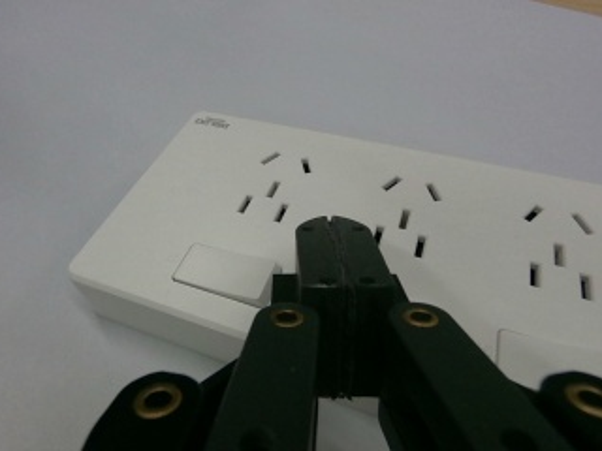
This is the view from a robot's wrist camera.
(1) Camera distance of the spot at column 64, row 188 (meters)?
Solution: 0.179 m or so.
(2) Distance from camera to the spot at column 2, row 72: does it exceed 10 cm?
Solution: Yes.
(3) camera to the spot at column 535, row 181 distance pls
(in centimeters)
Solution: Approximately 13.5 cm.
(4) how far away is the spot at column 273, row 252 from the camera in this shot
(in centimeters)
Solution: Roughly 12.1 cm.
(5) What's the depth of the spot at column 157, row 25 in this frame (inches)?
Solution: Roughly 10.9 in.
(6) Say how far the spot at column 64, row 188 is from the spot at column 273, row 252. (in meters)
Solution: Straight line: 0.115 m.
